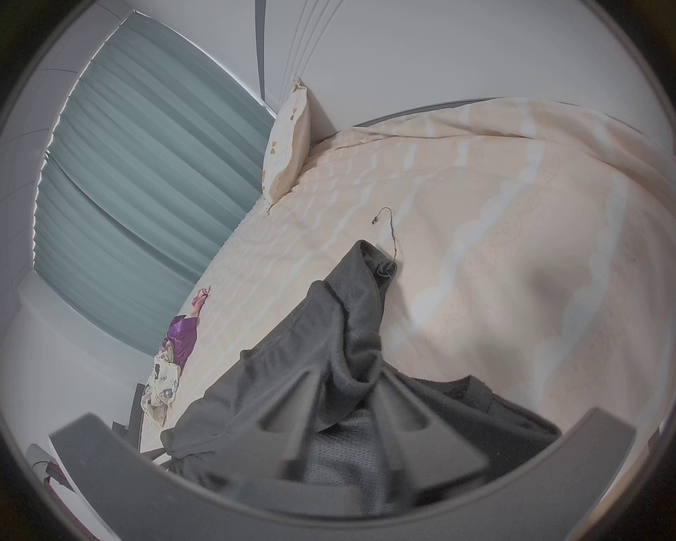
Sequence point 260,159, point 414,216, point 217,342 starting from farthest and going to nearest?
point 260,159 → point 217,342 → point 414,216

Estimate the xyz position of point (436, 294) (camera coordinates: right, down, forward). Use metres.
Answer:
(0.063, 0.015, 0.106)

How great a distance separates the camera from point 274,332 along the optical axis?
191 mm

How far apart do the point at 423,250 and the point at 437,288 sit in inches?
1.29

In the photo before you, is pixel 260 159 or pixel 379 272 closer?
pixel 379 272

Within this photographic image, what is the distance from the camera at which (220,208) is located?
134.1 cm

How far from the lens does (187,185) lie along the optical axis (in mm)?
1130

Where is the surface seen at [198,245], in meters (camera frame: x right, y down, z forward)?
(-1.258, -0.227, 1.401)

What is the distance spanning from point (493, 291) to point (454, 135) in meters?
0.223

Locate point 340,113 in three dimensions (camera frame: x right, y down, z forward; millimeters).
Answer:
(9, -452, 425)

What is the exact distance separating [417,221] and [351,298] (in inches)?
3.31

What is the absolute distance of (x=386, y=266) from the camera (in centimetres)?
13.6

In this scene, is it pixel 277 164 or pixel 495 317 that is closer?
pixel 495 317

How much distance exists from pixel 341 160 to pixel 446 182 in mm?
339

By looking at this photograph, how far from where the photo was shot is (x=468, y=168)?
13.5cm

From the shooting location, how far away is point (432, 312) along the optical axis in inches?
4.08

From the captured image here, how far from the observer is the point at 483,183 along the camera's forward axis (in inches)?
4.50

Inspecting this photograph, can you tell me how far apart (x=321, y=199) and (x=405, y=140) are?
18.1cm

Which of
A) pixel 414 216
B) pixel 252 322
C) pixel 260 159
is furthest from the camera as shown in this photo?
pixel 260 159

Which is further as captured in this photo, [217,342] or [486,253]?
[217,342]

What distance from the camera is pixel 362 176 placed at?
0.276 metres

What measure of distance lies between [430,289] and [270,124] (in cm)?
168.8

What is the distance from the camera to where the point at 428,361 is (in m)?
0.090
